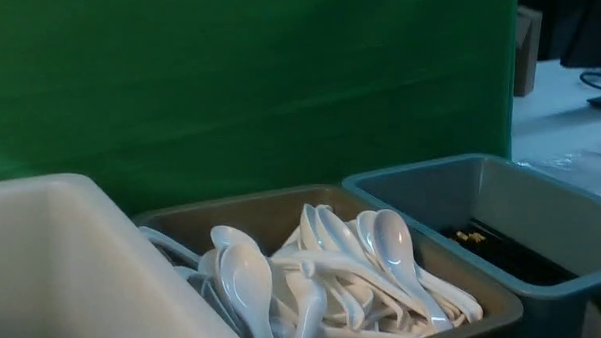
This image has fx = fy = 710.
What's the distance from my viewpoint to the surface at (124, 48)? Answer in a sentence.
Along the camera's viewing axis, the surface at (124, 48) is 25.4 in out.
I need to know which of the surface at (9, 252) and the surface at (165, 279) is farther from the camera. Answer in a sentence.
Between the surface at (9, 252) and the surface at (165, 279), the object deeper in the scene is the surface at (9, 252).
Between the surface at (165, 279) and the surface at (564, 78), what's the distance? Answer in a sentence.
A string stretched from the surface at (165, 279) to the surface at (564, 78) would measure 62.8 in.
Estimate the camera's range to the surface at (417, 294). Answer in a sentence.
From the viewpoint of this photo, the surface at (417, 294) is 22.4 in away.
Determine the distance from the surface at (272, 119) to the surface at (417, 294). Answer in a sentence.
In the real scene, the surface at (272, 119) and the surface at (417, 294) are separated by 10.3 in, point to point.
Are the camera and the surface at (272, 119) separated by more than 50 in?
no
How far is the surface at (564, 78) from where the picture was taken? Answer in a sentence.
The distance from the camera to the surface at (564, 78) is 71.4 in.
